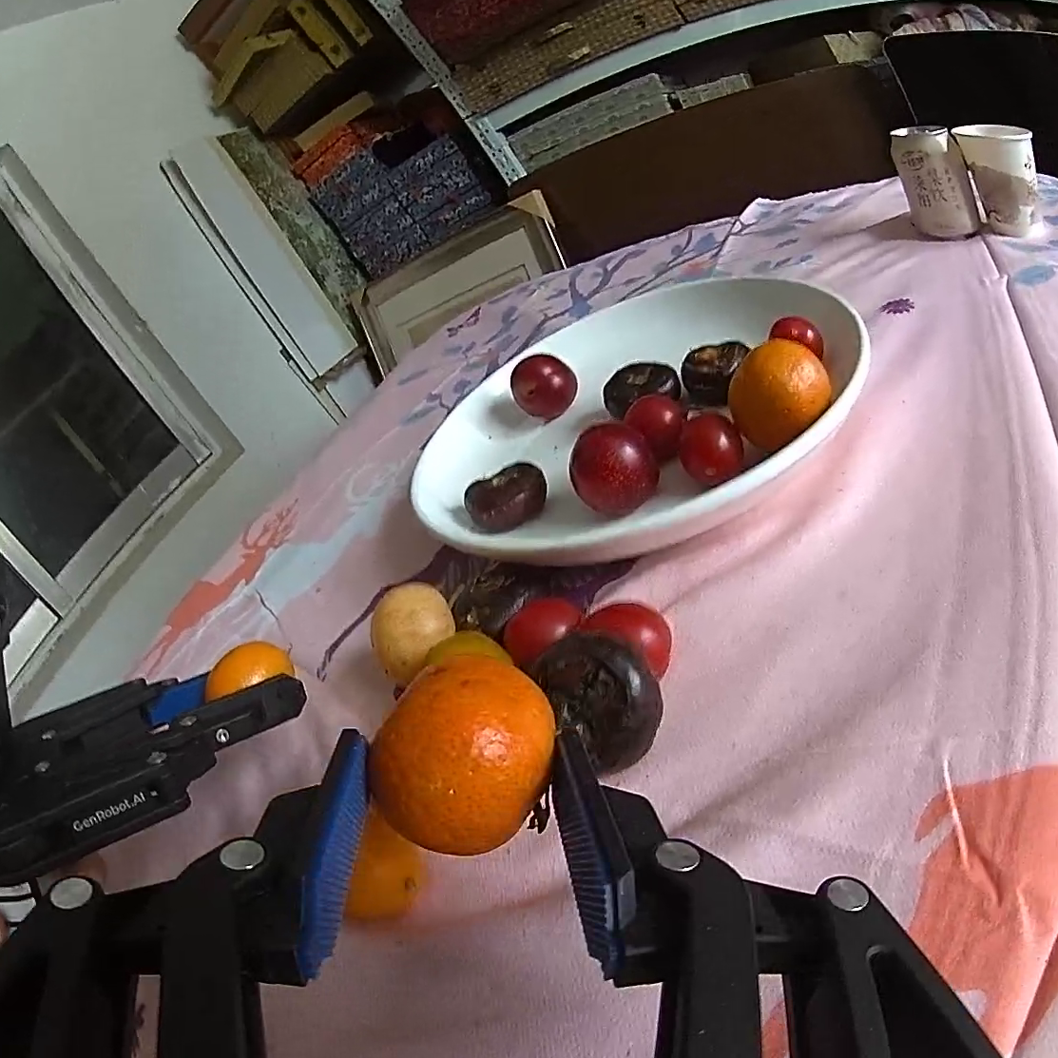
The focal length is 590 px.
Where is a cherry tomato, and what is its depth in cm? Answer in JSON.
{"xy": [640, 625], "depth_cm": 17.8}
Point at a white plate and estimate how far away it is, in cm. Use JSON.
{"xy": [487, 432], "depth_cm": 37.2}
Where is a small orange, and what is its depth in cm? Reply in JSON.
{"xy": [782, 389], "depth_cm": 18.7}
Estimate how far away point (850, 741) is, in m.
0.130
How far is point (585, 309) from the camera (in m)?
0.529
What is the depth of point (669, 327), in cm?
34.0
